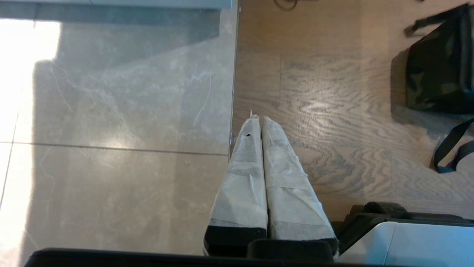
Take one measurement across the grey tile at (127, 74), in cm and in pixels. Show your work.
Physical size ≈ 58.4 cm
Opposite edges: (34, 69), (232, 81)
Apparent size = √((232 − 34)² + (81 − 69)²) = 198 px
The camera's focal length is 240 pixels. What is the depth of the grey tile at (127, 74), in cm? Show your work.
Depth = focal length × physical size / apparent size = 240 × 58.4 / 198 = 70.8 cm
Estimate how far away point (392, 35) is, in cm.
68.0
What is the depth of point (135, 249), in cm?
61.7
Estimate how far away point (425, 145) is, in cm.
63.9
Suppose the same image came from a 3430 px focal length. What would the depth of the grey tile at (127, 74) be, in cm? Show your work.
Depth = focal length × physical size / apparent size = 3430 × 58.4 / 198 = 1011.7 cm
